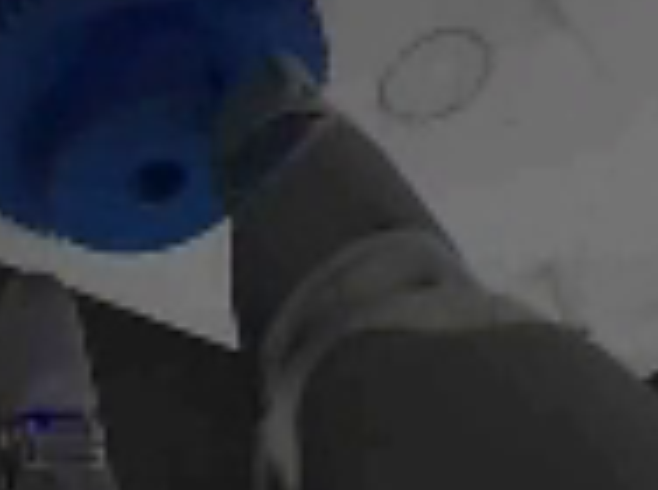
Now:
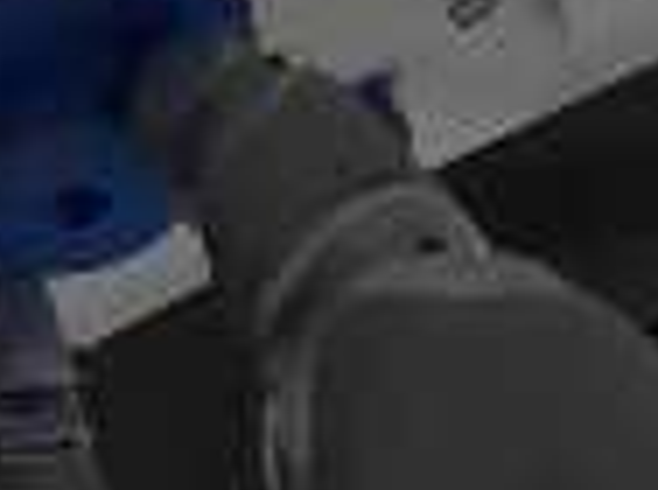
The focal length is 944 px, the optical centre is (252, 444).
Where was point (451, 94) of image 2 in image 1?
out of view
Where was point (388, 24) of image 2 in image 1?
out of view
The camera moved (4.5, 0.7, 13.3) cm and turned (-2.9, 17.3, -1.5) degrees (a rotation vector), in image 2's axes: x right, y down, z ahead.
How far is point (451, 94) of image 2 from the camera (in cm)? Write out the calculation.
Same point in image 1: out of view, so can't triangulate
Estimated depth: about 23.1 cm
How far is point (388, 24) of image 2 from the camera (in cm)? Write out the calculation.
Same point in image 1: out of view, so can't triangulate
Estimated depth: about 19.3 cm
